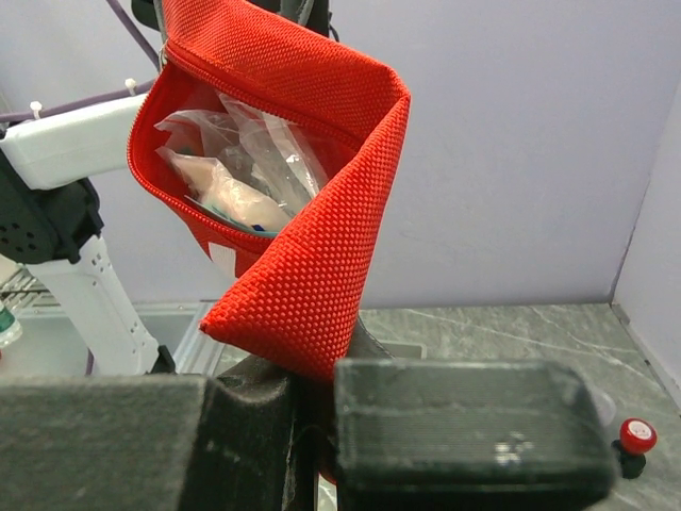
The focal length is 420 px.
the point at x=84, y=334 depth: 46 centimeters.
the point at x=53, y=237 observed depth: 39 centimeters.
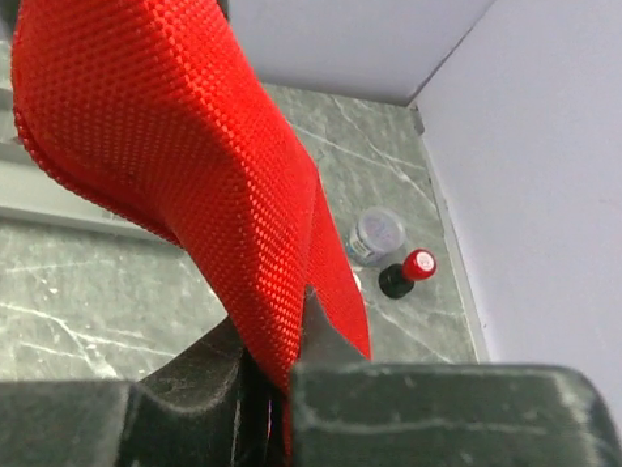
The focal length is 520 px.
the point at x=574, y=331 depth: 57 centimeters.
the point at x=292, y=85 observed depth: 77 centimeters.
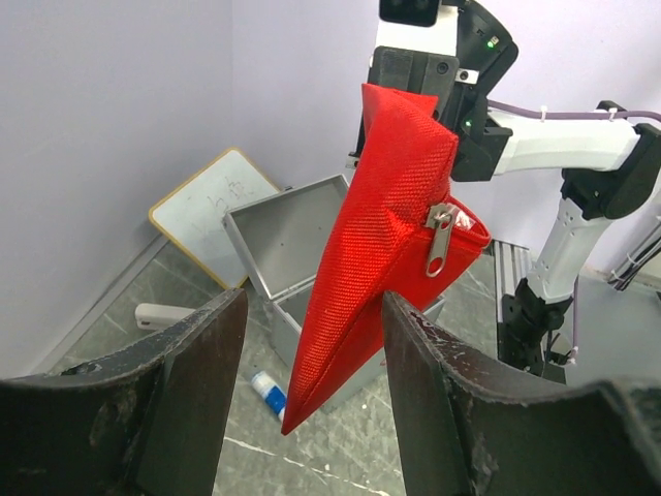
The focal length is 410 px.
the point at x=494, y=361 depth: 9 centimeters.
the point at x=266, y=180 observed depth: 93 centimeters.
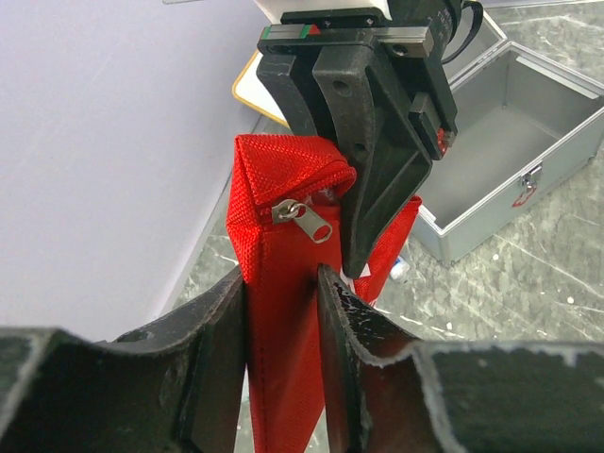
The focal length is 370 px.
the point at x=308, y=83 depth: 16 centimeters.
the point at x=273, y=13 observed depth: 16 centimeters.
